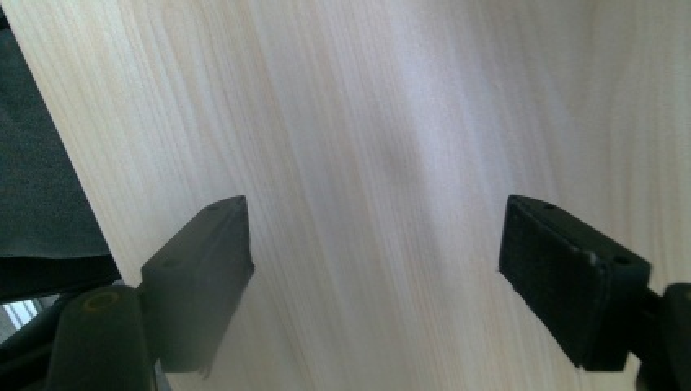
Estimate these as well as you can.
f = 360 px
Does the camera see the spot at pixel (132,140) from a shorter distance than the spot at pixel (607,369)? Return a boolean.

False

Where along the depth axis is the spot at pixel (323,298), counting from the camera? (in centimeters) Number only.

18.8

How far away does the spot at pixel (87,237) sit from the point where this was shot? (in centimeters) Number only.

28.4

